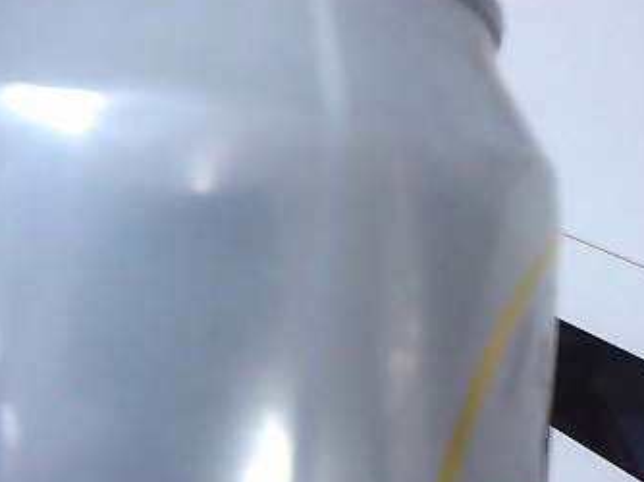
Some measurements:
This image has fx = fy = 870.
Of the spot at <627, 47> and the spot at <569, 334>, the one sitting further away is the spot at <569, 334>.
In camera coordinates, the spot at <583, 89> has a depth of 52.0 centimeters.
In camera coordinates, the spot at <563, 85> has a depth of 52.8 centimeters.
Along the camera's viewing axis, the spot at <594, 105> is 52.0 centimeters out.
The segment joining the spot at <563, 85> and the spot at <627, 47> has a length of 4.8 centimeters.
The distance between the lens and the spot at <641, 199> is 53.0 centimeters.
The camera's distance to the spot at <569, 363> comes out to 63.7 centimeters.
